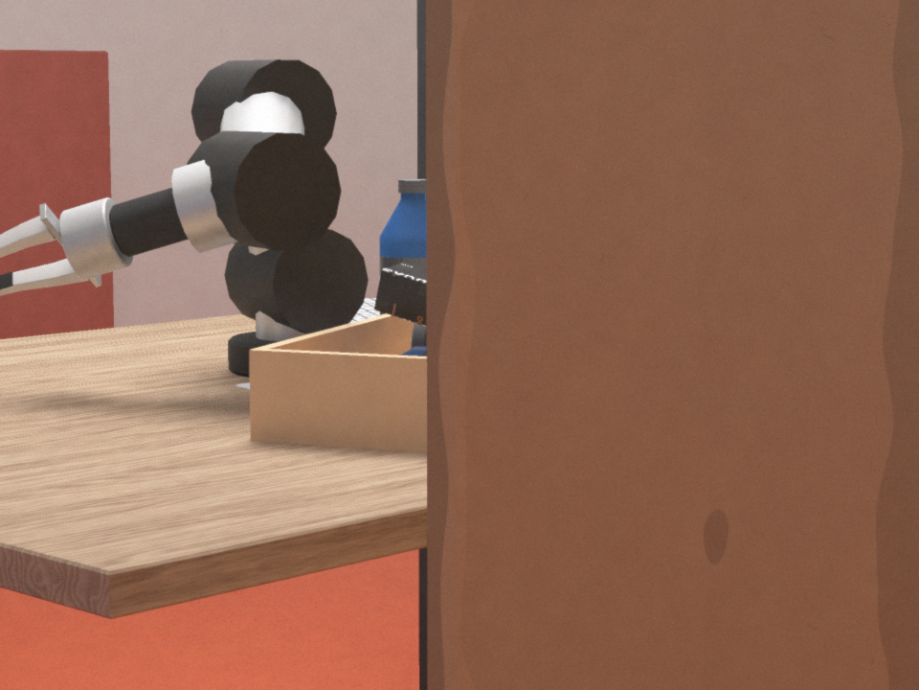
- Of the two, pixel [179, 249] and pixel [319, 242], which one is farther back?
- Pixel [179, 249]
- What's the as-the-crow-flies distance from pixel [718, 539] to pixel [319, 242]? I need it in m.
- Approx. 0.94 m
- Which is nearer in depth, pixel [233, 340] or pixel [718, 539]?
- Pixel [718, 539]
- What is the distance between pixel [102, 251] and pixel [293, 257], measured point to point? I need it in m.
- Approx. 0.22 m
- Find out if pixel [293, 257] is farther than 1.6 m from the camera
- Yes
